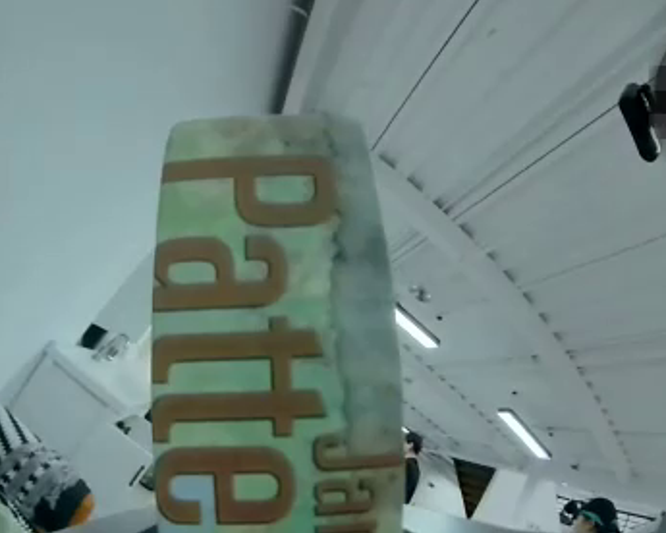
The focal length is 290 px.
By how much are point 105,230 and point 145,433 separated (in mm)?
1276

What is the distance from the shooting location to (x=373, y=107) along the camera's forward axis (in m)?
1.813

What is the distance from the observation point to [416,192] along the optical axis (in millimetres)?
2057

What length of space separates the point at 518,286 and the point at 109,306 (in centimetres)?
296.8

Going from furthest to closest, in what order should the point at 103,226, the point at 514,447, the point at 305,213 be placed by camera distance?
1. the point at 514,447
2. the point at 103,226
3. the point at 305,213

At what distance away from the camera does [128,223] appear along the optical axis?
1188 millimetres

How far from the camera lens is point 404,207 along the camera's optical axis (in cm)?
199.6

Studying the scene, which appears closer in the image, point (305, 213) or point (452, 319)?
point (305, 213)

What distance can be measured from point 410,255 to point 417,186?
0.690 meters

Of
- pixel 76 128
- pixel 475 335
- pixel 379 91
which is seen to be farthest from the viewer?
pixel 475 335

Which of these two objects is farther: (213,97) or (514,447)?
(514,447)

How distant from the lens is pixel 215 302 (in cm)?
6.1

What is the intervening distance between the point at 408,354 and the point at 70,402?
12.101ft

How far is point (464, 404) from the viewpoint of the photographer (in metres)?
3.904

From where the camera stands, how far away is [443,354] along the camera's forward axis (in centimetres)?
340.2

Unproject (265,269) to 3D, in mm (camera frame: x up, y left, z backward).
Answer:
(0, 15, -67)

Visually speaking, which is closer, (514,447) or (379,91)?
(379,91)

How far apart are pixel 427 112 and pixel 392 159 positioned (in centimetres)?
40.7

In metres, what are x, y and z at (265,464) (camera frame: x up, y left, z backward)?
(-0.041, 0.013, -0.050)

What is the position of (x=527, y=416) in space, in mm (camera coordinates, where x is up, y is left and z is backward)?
(-1695, -2588, -3183)

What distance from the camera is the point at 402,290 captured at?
9.781 ft

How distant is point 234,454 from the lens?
0.161 feet

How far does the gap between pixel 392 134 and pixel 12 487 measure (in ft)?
8.165
